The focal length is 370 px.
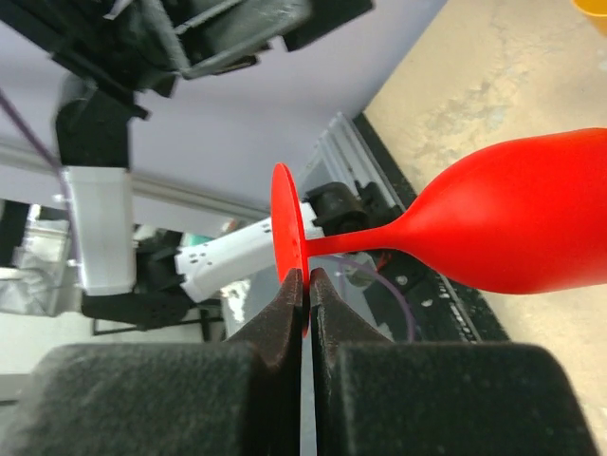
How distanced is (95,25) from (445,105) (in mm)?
464

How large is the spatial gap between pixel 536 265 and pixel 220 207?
0.756 meters

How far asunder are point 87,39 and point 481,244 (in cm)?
29.7

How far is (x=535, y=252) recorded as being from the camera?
0.510ft

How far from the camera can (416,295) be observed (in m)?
0.531

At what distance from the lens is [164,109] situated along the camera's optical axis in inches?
25.39

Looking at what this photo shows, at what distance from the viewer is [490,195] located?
0.515 feet

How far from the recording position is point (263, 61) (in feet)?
2.053

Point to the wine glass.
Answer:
(512,214)

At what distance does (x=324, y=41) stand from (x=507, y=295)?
19.14 inches

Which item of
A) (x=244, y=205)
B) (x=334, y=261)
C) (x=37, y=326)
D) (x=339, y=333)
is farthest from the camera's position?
(x=37, y=326)

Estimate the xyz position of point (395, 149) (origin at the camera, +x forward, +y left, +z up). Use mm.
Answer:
(624, -144, 140)

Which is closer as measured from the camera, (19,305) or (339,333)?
(339,333)

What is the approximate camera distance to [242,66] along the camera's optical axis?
0.254 metres

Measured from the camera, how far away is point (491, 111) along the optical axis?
1.617ft

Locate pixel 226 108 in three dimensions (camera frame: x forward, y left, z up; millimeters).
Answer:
(674, 152, 225)

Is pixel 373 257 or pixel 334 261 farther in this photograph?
pixel 334 261

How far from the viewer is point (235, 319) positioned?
0.952m
